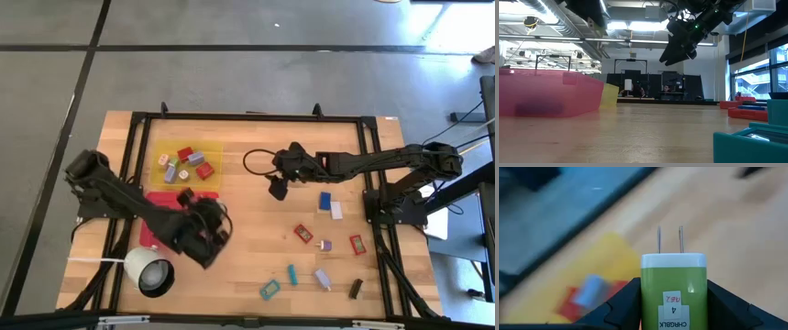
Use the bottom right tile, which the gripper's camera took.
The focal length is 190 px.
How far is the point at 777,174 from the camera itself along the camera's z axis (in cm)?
38.5

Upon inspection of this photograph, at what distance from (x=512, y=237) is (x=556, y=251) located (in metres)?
2.011

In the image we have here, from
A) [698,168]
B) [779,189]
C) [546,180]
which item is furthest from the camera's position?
[546,180]

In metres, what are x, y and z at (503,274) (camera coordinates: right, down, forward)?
(-0.339, 0.063, 0.474)

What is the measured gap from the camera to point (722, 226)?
362 millimetres

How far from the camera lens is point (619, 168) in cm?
219.5

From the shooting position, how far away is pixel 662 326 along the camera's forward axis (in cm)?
8.2

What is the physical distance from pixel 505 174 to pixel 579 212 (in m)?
1.254

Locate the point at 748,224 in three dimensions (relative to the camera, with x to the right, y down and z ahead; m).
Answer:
(0.194, -0.045, 0.347)

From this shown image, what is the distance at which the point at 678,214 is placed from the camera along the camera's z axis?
0.415 metres

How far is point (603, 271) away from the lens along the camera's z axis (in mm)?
397

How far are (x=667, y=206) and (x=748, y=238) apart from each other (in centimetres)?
18.5

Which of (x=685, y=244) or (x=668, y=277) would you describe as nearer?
(x=668, y=277)

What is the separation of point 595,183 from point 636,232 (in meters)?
1.940

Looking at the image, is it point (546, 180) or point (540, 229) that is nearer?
point (540, 229)

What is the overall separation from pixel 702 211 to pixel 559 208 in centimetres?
202.9

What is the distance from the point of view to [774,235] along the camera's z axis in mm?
319

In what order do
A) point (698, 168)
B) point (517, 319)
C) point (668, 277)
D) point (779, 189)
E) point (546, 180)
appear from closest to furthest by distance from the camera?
point (668, 277), point (779, 189), point (517, 319), point (698, 168), point (546, 180)

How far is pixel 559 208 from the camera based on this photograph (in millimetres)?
2114

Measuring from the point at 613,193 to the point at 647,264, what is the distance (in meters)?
0.449

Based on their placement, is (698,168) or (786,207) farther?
(698,168)

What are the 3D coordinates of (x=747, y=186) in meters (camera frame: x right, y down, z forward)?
(0.219, -0.130, 0.395)

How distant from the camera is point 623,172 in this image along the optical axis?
6.952 ft
